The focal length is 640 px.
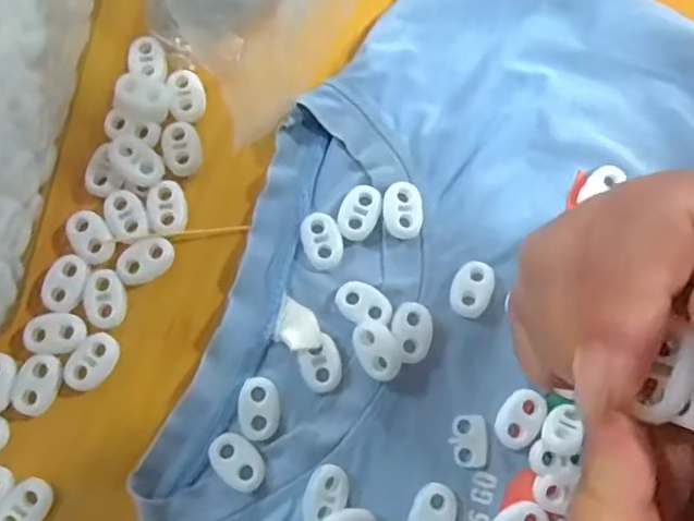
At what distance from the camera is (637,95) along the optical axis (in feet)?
0.874

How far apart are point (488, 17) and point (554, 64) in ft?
0.110

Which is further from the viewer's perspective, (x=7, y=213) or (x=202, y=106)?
(x=202, y=106)

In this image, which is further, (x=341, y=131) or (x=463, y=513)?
(x=341, y=131)

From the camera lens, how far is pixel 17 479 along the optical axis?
0.745ft

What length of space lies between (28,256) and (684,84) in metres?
0.273

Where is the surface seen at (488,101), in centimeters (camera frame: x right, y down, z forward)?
(5.7, -6.4, 25.8)

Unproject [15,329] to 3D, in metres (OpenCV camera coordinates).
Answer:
(-0.125, 0.026, 0.242)

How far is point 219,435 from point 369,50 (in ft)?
0.525

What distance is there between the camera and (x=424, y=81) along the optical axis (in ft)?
0.868

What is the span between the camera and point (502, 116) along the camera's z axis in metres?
0.258

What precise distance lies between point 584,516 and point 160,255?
17.6cm

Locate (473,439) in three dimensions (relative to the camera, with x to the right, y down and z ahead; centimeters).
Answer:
(4.6, 6.5, 23.3)

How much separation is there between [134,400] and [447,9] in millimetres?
200

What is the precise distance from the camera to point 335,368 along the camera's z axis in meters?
0.238

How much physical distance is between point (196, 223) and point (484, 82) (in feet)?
0.422

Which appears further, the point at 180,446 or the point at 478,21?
the point at 478,21

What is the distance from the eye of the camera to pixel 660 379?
0.127m

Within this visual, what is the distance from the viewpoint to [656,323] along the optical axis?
12.0 cm

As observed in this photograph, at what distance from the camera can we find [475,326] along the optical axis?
0.793 ft

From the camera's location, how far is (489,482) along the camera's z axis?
231mm
